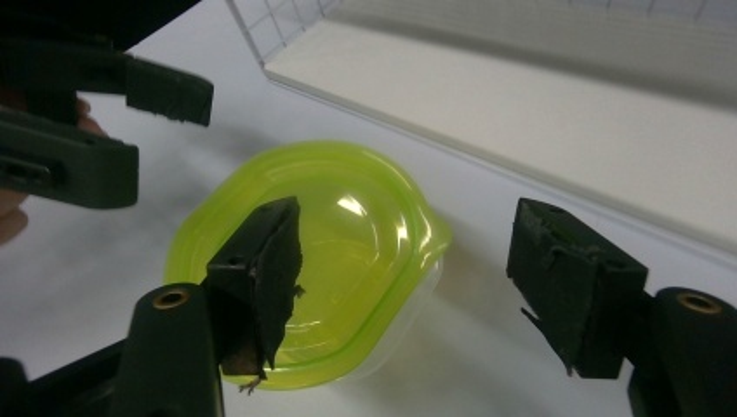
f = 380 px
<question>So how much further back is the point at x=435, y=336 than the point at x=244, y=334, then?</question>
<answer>104 mm</answer>
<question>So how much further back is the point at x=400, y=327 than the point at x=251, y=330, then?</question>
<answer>110 mm</answer>
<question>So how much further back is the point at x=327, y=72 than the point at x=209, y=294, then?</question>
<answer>222 mm</answer>
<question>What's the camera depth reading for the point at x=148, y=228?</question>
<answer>254 mm</answer>
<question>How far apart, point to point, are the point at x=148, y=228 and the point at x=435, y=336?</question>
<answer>202 mm</answer>
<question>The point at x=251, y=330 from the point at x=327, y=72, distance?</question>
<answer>255 mm</answer>
